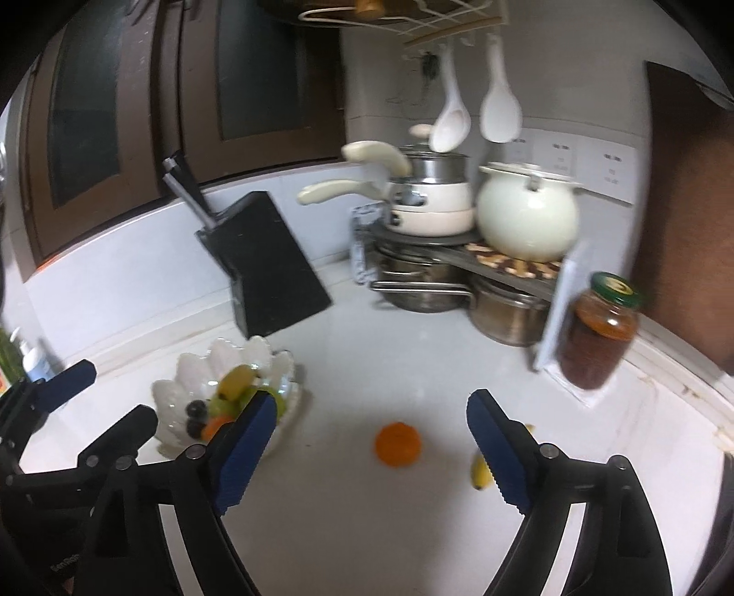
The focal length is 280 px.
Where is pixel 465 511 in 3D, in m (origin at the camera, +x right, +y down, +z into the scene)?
(0.088, 0.183, 0.207)

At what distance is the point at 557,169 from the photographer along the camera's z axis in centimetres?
35.0

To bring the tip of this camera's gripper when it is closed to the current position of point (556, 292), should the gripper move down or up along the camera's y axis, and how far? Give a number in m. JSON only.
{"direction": "up", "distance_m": 0.063}

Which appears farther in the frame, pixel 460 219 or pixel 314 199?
pixel 460 219

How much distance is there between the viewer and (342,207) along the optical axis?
56.0 cm

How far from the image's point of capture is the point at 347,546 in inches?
7.34

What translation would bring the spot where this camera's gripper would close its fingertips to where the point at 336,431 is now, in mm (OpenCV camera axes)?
(-41, 95, 172)

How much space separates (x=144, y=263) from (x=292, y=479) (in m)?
0.434

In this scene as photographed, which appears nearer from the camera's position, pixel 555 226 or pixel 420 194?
pixel 555 226

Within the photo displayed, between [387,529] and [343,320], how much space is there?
0.354m

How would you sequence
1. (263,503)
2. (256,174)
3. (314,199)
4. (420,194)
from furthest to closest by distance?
(256,174) → (420,194) → (314,199) → (263,503)

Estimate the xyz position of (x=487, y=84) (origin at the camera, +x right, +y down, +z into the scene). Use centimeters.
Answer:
(18.9, -37.5, 31.5)

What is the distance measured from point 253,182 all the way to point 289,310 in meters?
0.244

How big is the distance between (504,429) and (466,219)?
410mm

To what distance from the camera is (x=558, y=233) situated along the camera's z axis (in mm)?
302

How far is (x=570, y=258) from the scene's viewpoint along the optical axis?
255 mm

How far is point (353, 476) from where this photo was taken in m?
0.252

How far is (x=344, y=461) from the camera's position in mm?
268

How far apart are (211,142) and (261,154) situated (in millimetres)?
111

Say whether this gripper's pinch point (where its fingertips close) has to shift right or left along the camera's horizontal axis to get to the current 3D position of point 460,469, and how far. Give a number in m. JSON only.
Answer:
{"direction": "right", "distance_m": 0.090}

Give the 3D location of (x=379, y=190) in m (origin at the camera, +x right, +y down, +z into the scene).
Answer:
(0.012, -0.194, 0.410)

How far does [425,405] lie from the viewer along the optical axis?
1.074 ft

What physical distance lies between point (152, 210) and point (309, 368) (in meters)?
0.404

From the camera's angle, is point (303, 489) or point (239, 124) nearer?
point (303, 489)

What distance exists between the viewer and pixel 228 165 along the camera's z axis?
1.464ft

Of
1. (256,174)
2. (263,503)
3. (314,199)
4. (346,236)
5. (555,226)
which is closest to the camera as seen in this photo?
(263,503)

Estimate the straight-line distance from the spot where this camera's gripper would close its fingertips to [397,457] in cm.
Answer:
15.0
